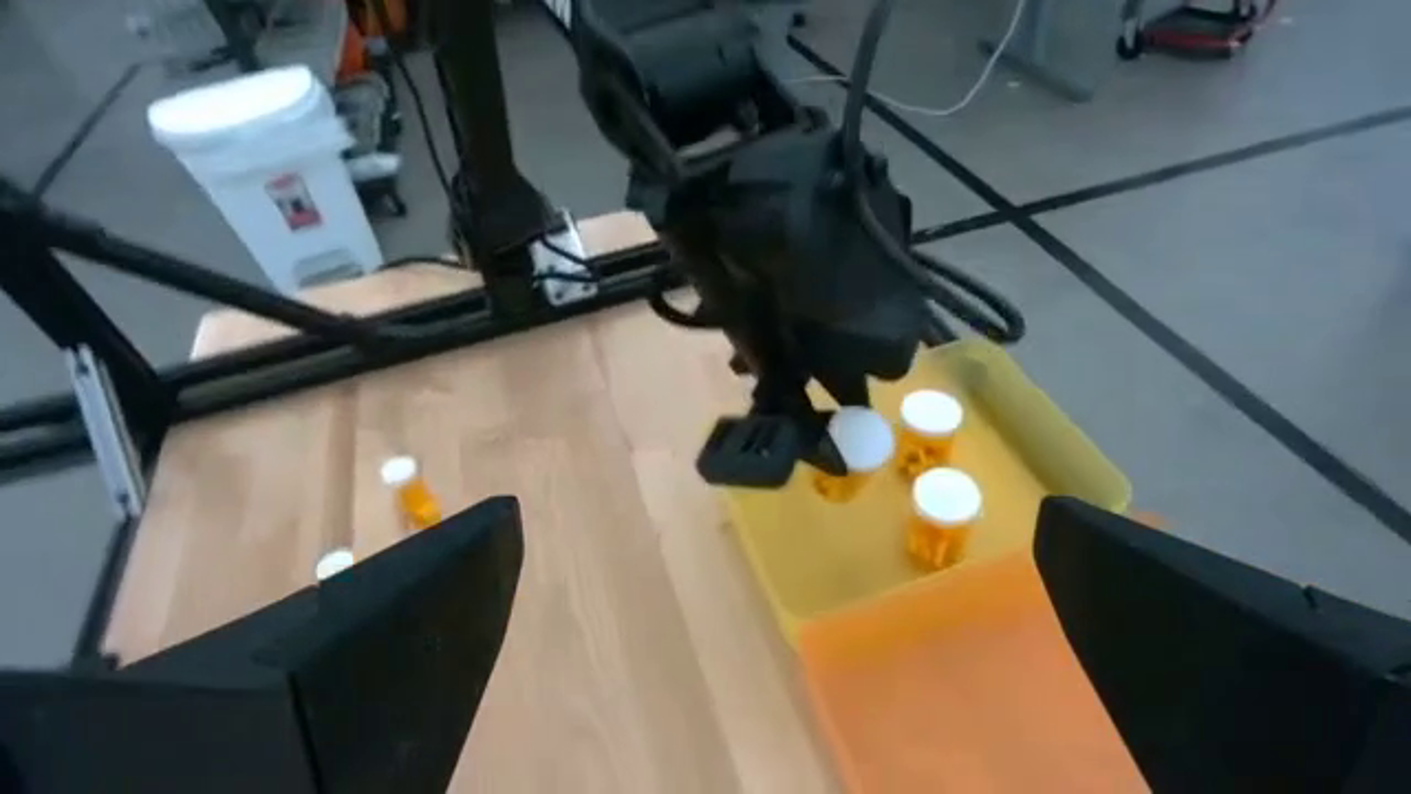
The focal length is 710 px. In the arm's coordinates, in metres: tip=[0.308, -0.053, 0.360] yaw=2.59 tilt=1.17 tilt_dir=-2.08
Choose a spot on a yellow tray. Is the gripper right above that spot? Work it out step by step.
Yellow tray: at (825, 552)
Spot straight below the gripper: below the image
Gap right in the image ≈ 0.036 m
Gap up in the image ≈ 0.239 m
Image right, in the arm's axes = (cos(yaw), sin(yaw)) = (cos(2.59), sin(2.59)) = (-0.852, 0.524)
Image up, in the arm's axes = (-sin(yaw), cos(yaw)) = (-0.524, -0.852)
Move = gap right × image right + gap up × image up = 0.036 × (-0.852, 0.524) + 0.239 × (-0.524, -0.852) = (-0.156, -0.185) m
New position = tip + move = (0.308, -0.053) + (-0.156, -0.185) = (0.152, -0.238) m
Length of the move = √((-0.156)² + (-0.185)²) = 0.242 m
Lined up (within 0.02 m)? 0.242 ≥ 0.02, so no
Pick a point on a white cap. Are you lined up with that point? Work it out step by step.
White cap: at (942, 488)
Spot straight below the gripper: below the image
Gap right in the image ≈ 0.115 m
Gap up in the image ≈ 0.240 m
Image right, in the arm's axes = (cos(yaw), sin(yaw)) = (cos(2.59), sin(2.59)) = (-0.852, 0.524)
Image up, in the arm's axes = (-sin(yaw), cos(yaw)) = (-0.524, -0.852)
Move = gap right × image right + gap up × image up = 0.115 × (-0.852, 0.524) + 0.240 × (-0.524, -0.852) = (-0.224, -0.144) m
New position = tip + move = (0.308, -0.053) + (-0.224, -0.144) = (0.084, -0.197) m
Length of the move = √((-0.224)² + (-0.144)²) = 0.266 m
Lined up (within 0.02 m)? 0.266 ≥ 0.02, so no
